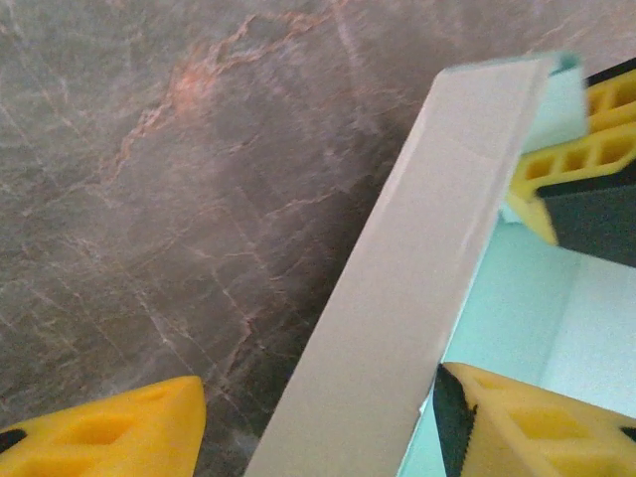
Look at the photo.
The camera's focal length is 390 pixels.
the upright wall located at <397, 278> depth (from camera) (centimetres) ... 10.2
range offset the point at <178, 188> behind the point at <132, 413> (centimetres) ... 3.8
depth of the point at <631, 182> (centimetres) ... 11.2
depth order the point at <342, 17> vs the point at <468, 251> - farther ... point at <342, 17>
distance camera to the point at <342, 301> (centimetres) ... 10.3
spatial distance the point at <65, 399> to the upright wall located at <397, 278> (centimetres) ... 9.0
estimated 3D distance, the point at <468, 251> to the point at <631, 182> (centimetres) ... 5.9
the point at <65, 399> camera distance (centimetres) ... 9.7
